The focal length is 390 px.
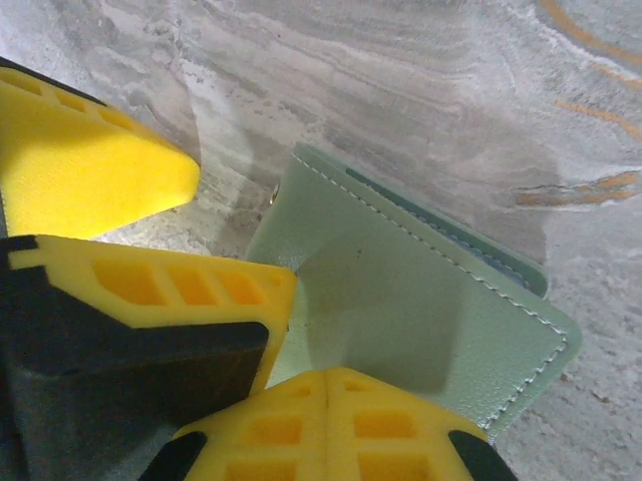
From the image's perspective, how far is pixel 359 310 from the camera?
0.09 m

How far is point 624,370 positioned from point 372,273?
5.8 centimetres

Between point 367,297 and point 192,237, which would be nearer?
point 367,297

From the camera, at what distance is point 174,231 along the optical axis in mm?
145

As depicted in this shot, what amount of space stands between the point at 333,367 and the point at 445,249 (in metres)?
0.04

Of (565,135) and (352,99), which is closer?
(565,135)

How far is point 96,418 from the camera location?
1.94 inches

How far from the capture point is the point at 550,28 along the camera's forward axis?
0.09 metres

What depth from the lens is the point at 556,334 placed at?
0.08m

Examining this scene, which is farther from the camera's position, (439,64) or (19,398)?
(439,64)

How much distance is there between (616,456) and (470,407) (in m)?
0.04

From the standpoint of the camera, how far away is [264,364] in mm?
71

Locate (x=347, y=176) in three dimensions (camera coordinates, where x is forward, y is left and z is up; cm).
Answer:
(9.5, -0.6, 1.5)

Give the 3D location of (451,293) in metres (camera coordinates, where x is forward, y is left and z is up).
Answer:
(0.082, -0.027, -0.011)

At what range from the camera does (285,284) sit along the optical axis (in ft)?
0.30

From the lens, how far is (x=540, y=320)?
0.08 metres

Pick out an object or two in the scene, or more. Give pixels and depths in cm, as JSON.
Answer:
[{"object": "card holder", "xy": [421, 291], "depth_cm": 8.5}]

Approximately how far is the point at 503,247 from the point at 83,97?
12.7 cm
